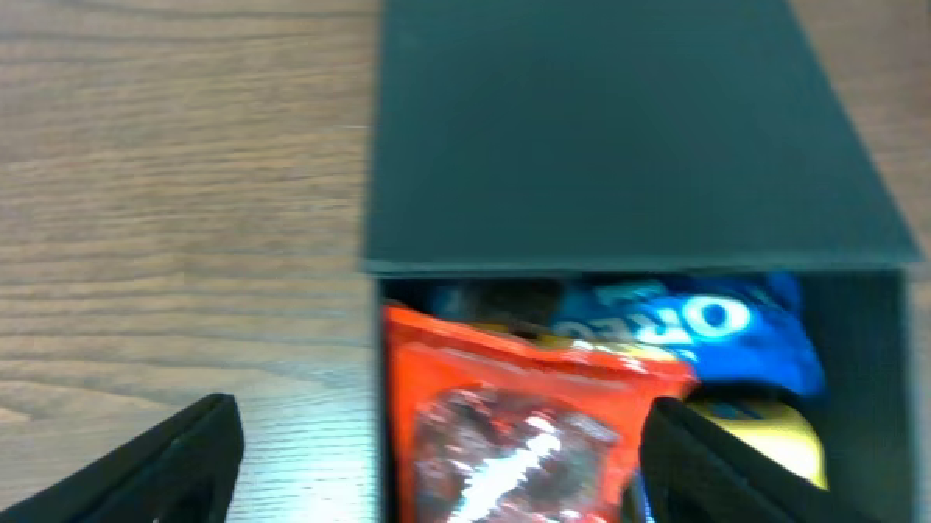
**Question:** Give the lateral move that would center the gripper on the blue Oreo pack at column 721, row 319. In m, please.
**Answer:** right by 0.124 m

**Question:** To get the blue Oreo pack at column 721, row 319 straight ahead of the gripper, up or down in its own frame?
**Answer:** down

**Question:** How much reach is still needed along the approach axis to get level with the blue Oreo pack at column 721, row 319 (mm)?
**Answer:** 111 mm

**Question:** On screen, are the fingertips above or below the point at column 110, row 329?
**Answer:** below

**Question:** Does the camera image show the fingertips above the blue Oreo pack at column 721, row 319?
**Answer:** no

